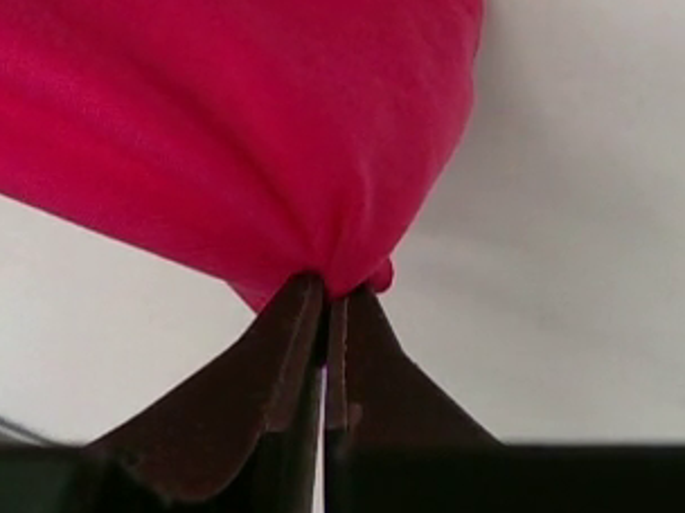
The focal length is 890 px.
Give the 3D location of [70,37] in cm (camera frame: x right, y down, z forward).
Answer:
(-6.1, -4.9, 19.6)

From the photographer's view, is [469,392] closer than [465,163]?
No

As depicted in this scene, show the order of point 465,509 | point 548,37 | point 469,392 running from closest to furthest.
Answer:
1. point 465,509
2. point 548,37
3. point 469,392

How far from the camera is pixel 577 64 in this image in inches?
10.51

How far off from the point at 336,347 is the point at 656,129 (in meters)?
0.20

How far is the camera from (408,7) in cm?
25.3

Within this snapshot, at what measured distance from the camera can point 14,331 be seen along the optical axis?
394 millimetres

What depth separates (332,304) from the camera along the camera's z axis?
13.0cm

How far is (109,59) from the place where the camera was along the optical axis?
0.19 meters

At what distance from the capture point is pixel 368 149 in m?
0.19

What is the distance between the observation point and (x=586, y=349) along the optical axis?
0.32 metres

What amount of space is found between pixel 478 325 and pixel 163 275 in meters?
0.13

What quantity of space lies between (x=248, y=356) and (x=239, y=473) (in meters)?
0.04

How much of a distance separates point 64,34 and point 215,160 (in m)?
0.05

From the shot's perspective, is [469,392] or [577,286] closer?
[577,286]

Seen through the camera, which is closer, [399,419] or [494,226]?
[399,419]

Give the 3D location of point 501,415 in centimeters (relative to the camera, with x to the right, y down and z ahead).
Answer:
(6.1, 6.1, 34.4)

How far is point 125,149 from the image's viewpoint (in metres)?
0.18

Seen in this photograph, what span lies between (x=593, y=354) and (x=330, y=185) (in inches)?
7.16

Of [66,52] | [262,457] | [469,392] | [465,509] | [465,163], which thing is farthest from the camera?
[469,392]

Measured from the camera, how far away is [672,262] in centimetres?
29.3

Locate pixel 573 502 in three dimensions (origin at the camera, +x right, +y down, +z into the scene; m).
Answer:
(0.009, 0.009, 0.034)

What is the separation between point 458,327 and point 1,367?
215 millimetres
